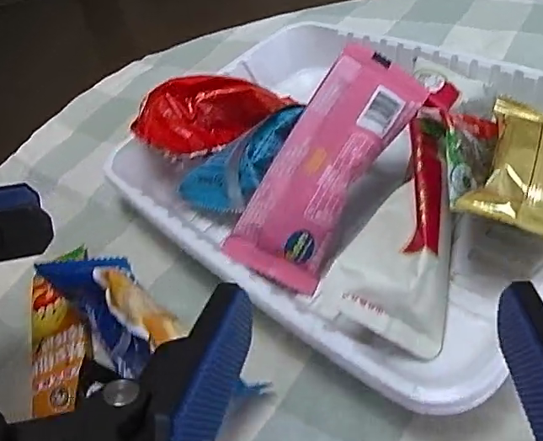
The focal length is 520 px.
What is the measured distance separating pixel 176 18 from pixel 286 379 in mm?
1956

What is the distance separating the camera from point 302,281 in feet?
0.754

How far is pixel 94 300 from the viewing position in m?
0.233

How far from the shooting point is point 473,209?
0.592 feet

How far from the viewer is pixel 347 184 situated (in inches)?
9.09

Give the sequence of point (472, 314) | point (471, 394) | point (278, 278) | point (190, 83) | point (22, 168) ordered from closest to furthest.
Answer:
1. point (471, 394)
2. point (472, 314)
3. point (278, 278)
4. point (190, 83)
5. point (22, 168)

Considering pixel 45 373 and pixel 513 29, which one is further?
pixel 513 29

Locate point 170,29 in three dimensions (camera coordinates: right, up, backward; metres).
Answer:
(-0.407, 0.709, -1.860)

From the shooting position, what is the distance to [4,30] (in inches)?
117.27

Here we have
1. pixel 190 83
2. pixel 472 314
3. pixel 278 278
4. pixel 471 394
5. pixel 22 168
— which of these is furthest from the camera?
pixel 22 168

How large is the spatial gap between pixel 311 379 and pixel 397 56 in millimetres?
212

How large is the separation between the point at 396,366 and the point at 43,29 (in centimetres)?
297.3

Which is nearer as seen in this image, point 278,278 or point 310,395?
point 310,395

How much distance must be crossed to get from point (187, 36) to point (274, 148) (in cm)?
164.6

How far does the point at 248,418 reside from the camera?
0.211 meters

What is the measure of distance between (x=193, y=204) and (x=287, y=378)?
13.2 centimetres

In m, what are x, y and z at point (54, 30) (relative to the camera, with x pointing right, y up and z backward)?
(-1.205, 0.957, -2.469)

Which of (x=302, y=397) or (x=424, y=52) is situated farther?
(x=424, y=52)

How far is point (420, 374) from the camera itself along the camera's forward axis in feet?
0.619

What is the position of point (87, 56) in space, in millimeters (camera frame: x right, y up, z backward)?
(-795, 650, -1995)

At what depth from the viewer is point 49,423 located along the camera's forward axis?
0.082 m

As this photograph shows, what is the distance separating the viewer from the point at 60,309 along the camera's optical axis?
0.914ft

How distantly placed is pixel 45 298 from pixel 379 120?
219 millimetres
